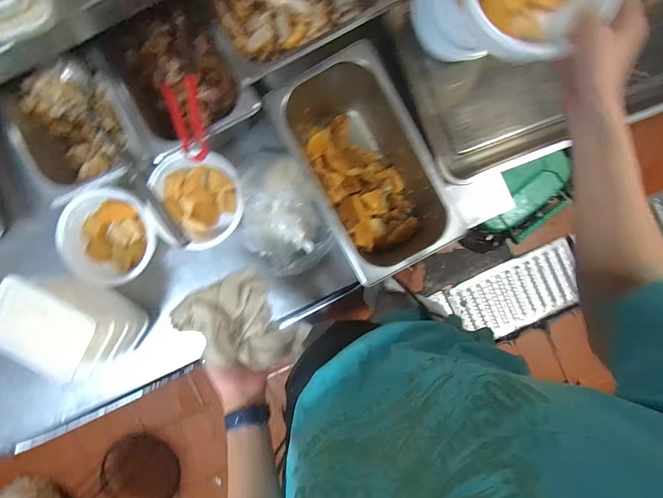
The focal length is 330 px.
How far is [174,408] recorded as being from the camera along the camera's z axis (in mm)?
1547

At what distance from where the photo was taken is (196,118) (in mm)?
490

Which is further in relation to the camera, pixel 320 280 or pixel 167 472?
pixel 167 472

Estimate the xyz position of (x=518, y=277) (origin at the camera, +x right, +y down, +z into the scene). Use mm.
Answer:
(833, 127, 1466)

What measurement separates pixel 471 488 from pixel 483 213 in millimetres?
499

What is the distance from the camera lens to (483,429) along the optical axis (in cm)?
24.8

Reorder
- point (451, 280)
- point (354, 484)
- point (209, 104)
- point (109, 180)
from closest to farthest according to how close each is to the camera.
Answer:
point (354, 484)
point (109, 180)
point (209, 104)
point (451, 280)

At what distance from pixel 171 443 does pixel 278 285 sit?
1.40m

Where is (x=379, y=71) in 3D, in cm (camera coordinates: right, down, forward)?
(6.7, -24.9, 46.3)

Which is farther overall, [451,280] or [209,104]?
[451,280]

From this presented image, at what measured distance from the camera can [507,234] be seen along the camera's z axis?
974mm

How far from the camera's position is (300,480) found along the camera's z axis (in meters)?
0.29

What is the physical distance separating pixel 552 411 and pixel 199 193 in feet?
1.98

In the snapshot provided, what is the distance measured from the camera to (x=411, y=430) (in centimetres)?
29.4

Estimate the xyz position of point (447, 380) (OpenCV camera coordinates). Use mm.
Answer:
(110, 125, 313)

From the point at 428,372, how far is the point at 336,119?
0.46 m

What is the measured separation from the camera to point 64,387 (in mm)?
672

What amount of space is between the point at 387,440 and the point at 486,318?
1.36 m

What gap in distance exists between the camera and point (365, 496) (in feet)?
0.83

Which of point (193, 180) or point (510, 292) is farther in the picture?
point (510, 292)

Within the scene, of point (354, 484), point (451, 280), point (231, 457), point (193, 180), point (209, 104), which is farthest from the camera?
point (451, 280)

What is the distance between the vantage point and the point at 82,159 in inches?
21.86

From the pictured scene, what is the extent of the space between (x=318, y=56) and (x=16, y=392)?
887 millimetres
